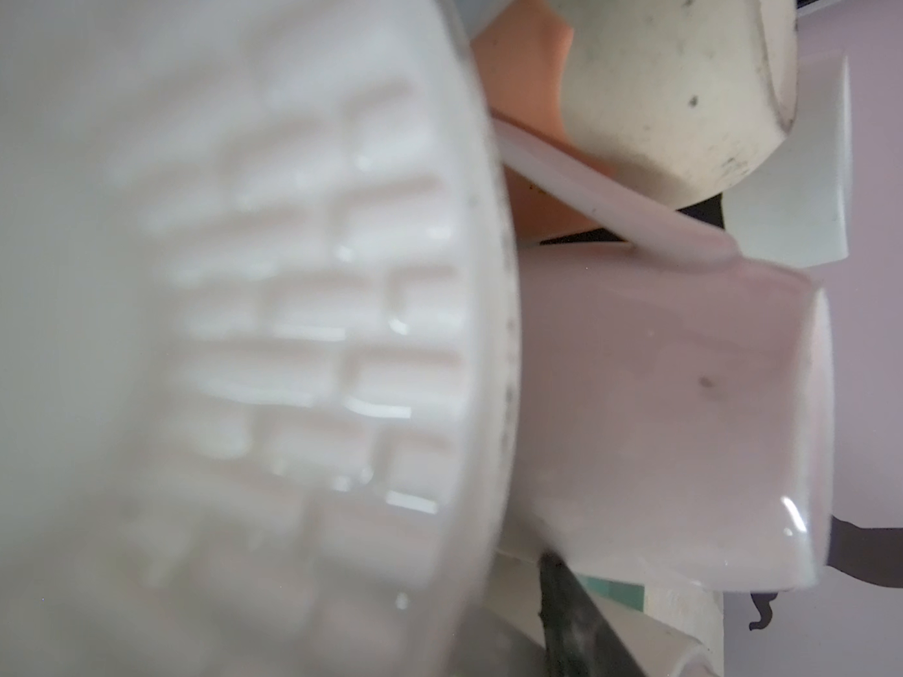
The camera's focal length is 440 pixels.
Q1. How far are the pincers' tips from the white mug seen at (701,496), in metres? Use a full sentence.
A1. The white mug seen at (701,496) sits 0.057 m from the gripper's fingertips.

